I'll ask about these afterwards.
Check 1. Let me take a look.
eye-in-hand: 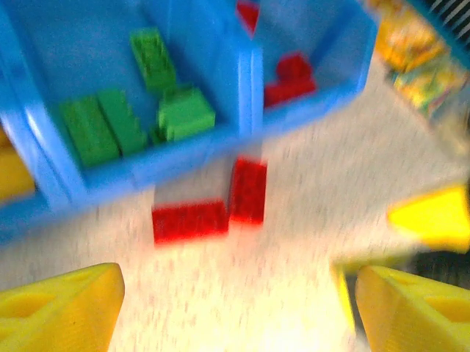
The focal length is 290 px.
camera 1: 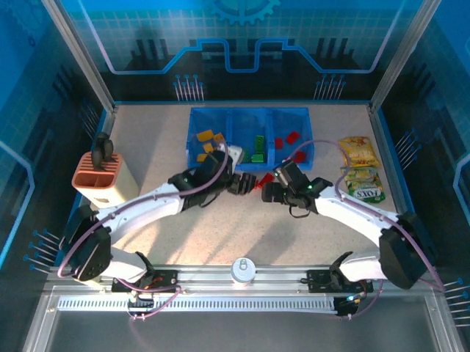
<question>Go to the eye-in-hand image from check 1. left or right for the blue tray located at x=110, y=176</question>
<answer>For the blue tray located at x=110, y=176, it's left.</answer>
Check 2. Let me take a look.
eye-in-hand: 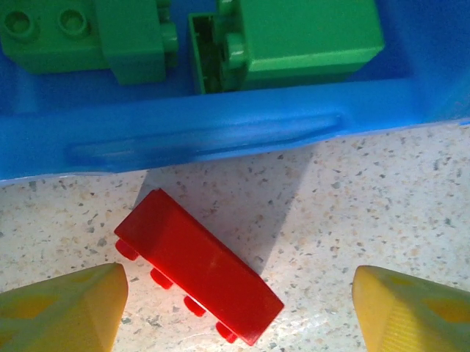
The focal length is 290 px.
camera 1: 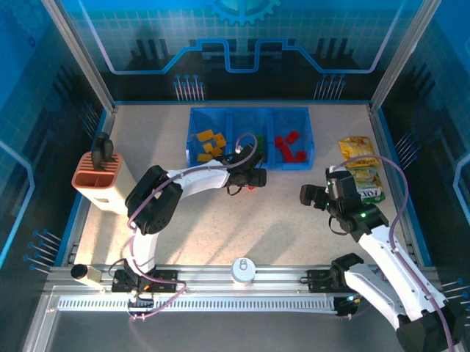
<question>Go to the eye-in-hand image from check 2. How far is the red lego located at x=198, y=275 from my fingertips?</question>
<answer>Roughly 21 mm.</answer>
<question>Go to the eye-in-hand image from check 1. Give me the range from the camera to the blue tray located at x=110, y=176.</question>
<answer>209 mm or so.</answer>
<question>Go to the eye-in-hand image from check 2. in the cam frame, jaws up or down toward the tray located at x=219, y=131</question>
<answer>It's up.</answer>
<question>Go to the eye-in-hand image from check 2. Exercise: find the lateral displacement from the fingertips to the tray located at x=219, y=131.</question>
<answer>5 mm left.</answer>
